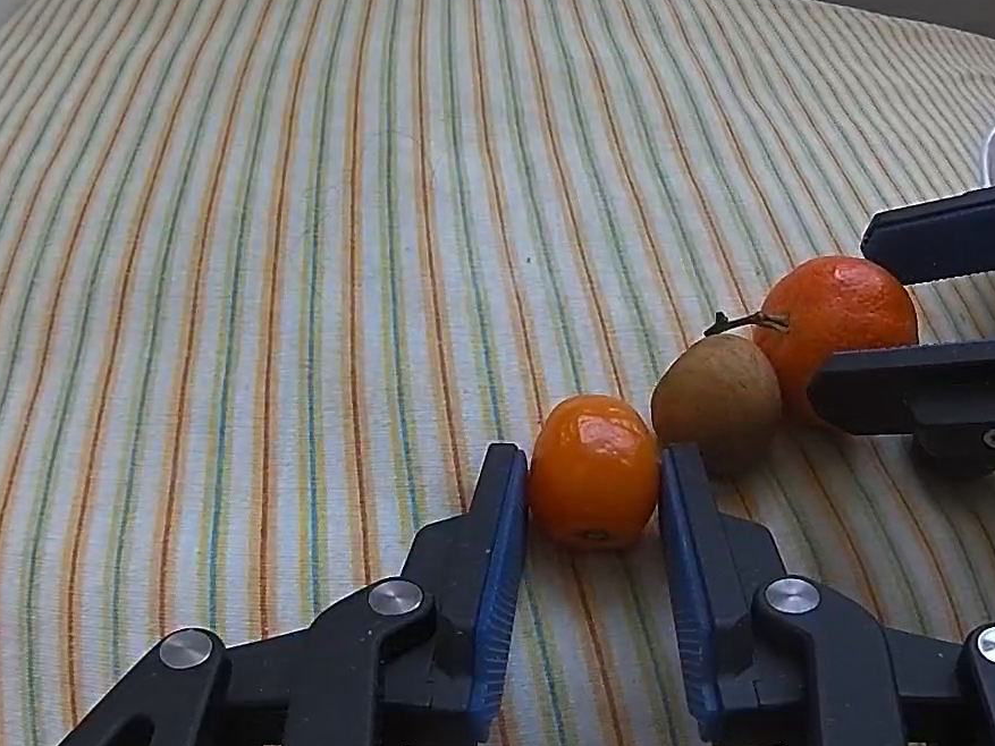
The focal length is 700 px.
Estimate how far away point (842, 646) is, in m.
0.068
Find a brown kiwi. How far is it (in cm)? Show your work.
Pixel: (718, 401)
Edge pixels: (668, 369), (777, 429)
Size in pixels = √((777 − 668)² + (429 − 369)²) = 124 px
Real size ≈ 2.4 cm
Distance = focal length × real size ÷ size in pixels = 700 × 2.4 ÷ 124 = 13.5 cm
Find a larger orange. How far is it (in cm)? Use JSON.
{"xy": [835, 316], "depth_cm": 13.5}
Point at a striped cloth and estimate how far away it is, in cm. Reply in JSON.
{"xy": [211, 237], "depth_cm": 14.6}
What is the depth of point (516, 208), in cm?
17.3
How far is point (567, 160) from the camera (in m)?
0.189
